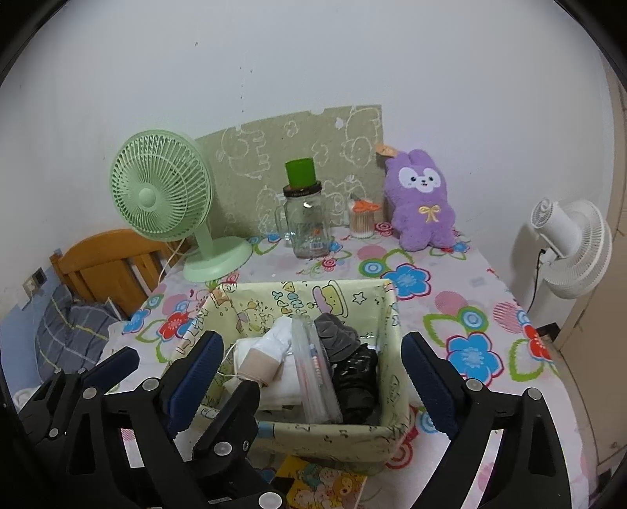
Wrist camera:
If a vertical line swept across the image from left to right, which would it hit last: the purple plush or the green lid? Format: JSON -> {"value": "the purple plush"}
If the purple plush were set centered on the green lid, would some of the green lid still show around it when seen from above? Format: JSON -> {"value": "no"}
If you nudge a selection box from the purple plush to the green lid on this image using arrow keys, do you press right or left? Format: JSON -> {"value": "left"}
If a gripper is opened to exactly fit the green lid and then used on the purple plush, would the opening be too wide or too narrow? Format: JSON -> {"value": "too narrow"}
